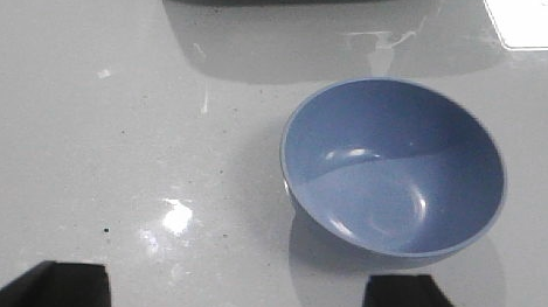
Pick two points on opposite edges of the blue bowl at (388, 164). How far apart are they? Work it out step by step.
Physical span ≈ 13.3 cm
Opposite edges: (290, 117), (494, 219)
Span in the image = √((494 - 290)² + (219 - 117)²) = 228 px
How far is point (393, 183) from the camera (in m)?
0.398
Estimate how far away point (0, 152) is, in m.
0.409
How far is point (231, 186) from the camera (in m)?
0.398
